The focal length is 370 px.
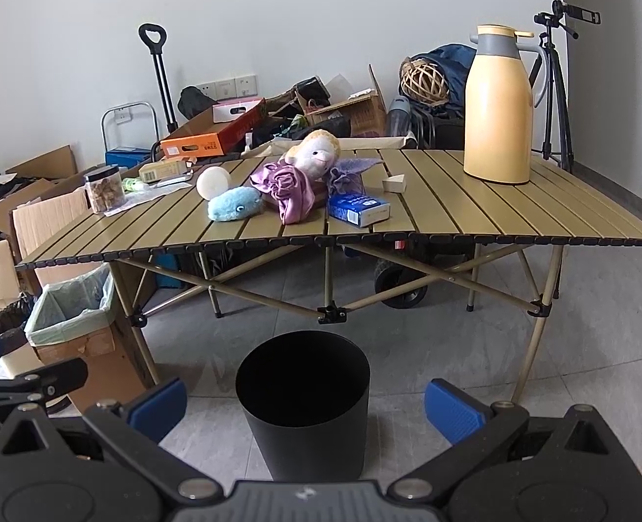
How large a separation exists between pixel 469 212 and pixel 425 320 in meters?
0.62

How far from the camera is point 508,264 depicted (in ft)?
4.35

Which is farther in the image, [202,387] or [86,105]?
[86,105]

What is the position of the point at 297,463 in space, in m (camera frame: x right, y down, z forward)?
(-0.036, 0.321, 0.521)

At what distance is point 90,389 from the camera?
0.70m

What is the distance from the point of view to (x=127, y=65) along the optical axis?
1309mm

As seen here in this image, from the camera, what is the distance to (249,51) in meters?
1.31

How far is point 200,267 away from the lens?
4.134 feet

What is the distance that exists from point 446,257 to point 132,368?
3.855 ft

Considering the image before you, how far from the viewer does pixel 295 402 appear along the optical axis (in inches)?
27.33

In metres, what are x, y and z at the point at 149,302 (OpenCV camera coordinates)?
(-0.663, 0.151, 1.298)

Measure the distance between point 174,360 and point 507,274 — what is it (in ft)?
3.95

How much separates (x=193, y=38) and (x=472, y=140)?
1.25m

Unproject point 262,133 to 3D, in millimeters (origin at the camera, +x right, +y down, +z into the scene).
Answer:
(-178, -399, 1081)

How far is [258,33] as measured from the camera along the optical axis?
50.07 inches

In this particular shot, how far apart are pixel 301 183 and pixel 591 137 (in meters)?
2.83

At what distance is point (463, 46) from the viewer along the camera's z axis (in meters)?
1.12

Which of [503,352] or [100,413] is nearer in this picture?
[100,413]

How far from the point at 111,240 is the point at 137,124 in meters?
1.17

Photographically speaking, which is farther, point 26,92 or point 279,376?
point 26,92

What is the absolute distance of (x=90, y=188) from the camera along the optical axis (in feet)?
2.26

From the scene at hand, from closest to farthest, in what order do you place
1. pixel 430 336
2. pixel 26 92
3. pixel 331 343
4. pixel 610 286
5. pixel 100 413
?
1. pixel 100 413
2. pixel 331 343
3. pixel 430 336
4. pixel 610 286
5. pixel 26 92

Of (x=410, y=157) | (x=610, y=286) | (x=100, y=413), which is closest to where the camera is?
(x=100, y=413)
